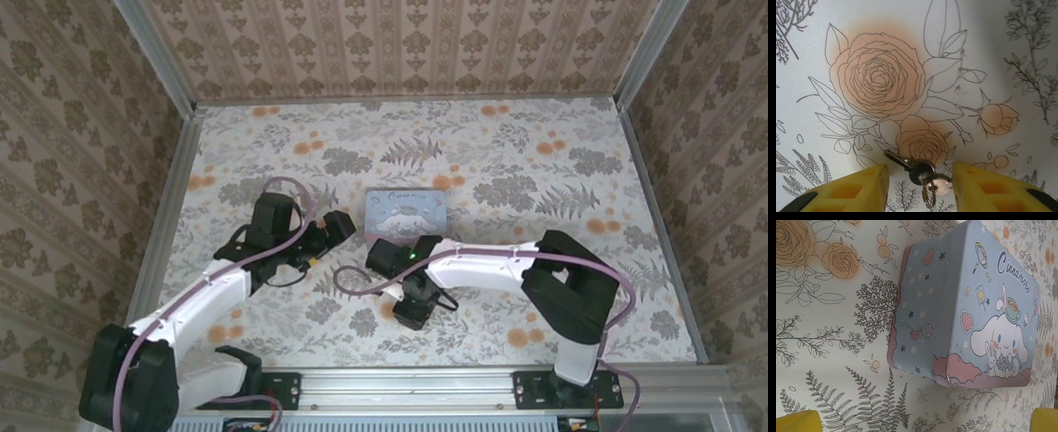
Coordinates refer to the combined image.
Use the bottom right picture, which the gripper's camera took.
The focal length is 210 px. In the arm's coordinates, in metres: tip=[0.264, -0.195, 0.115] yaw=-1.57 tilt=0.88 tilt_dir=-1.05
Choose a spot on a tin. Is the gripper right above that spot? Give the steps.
Tin: pixel (964, 308)
Spot straight below the gripper: (831, 380)
Gap right in the image ≈ 0.067 m
Gap up in the image ≈ 0.054 m
Image right, in the arm's axes = (cos(yaw), sin(yaw)) = (cos(-1.57), sin(-1.57)) = (0.001, -1.000)
Image up, in the arm's axes = (-sin(yaw), cos(yaw)) = (1.000, 0.001)
Move = gap right · image right + gap up · image up = 0.067 · (0.001, -1.000) + 0.054 · (1.000, 0.001) = (0.054, -0.067) m
Target = tip + move = (0.264, -0.195) + (0.054, -0.067) = (0.318, -0.262) m
Length of the move = √(0.054² + (-0.067)²) = 0.086 m
Lined up (within 0.02 m)? 0.086 ≥ 0.02, so no
